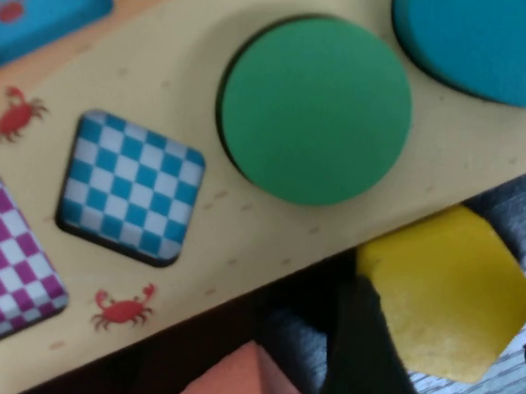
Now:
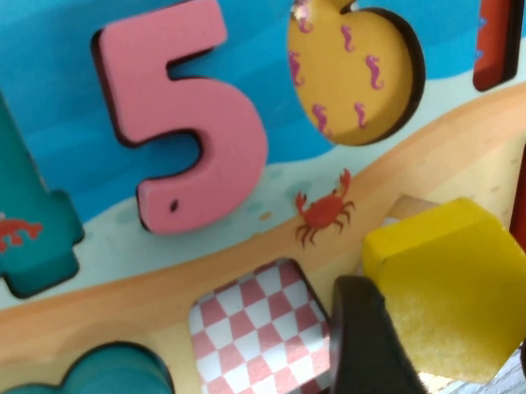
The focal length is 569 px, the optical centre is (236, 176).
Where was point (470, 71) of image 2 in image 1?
out of view
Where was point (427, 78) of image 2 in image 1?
out of view
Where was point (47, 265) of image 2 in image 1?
out of view
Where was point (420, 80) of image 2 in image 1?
out of view
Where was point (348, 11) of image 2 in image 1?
out of view
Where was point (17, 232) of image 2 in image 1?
out of view
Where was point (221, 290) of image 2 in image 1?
out of view
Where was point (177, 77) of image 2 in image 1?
out of view
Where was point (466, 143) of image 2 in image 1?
out of view
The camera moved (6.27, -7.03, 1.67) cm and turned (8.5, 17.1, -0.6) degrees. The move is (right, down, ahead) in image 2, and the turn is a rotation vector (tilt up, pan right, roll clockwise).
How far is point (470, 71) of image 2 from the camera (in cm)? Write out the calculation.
Match in image 1: out of view, so can't triangulate
Depth by eye ~ 13.3 cm
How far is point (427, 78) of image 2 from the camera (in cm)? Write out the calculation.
Match in image 1: out of view, so can't triangulate
Depth by eye ~ 13.0 cm
